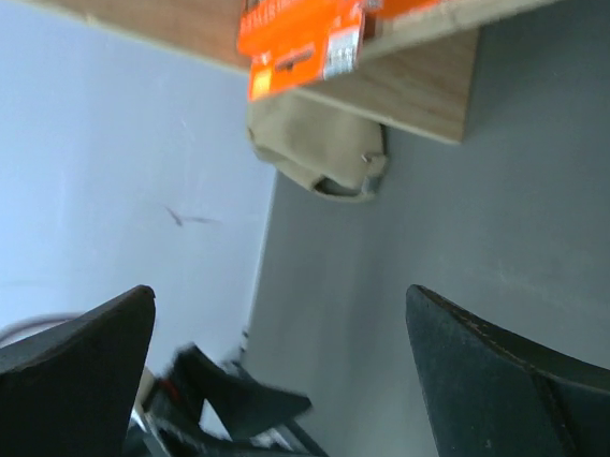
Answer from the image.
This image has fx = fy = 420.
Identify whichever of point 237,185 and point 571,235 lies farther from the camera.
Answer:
point 237,185
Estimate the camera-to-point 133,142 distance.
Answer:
around 60.8cm
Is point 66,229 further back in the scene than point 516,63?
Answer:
yep
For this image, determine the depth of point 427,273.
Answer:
around 41.6cm
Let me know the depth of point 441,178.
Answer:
around 41.3cm
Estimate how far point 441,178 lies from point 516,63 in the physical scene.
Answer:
around 11.4cm
